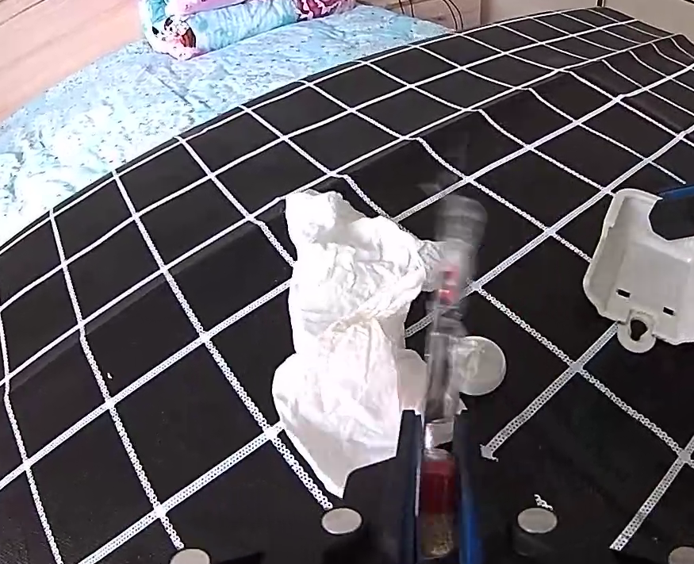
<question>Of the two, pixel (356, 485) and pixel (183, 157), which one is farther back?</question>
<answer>Probably pixel (183, 157).</answer>
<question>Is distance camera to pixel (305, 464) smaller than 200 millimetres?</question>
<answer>Yes.</answer>
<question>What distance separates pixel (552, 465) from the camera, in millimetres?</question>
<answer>Around 133 millimetres.</answer>
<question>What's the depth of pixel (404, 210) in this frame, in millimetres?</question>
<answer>The depth is 222 millimetres.</answer>
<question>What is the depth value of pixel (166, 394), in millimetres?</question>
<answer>172 millimetres, roughly.</answer>
